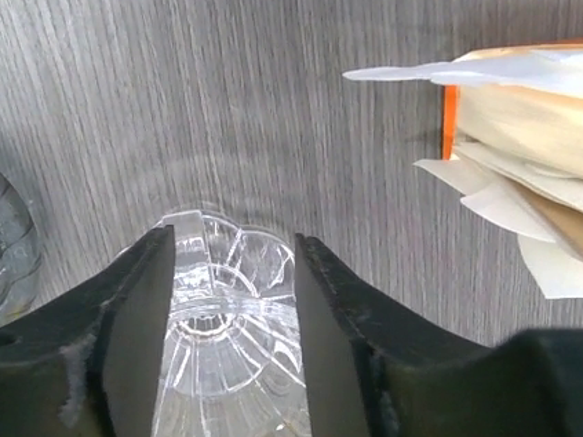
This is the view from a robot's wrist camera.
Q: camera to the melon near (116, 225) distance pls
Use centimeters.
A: I don't see any melon in this image.
Q: Can the camera see the dripper right now?
A: Yes.
